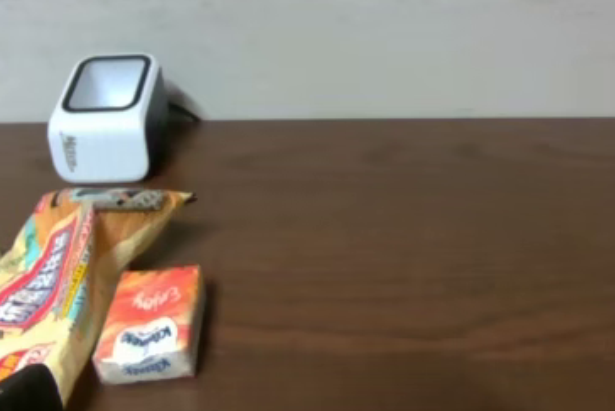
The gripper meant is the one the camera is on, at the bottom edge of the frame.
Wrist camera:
### In image terms, is the distant white boxy barcode scanner @ (x=105, y=119) left of the end effector? Reply YES or NO.
YES.

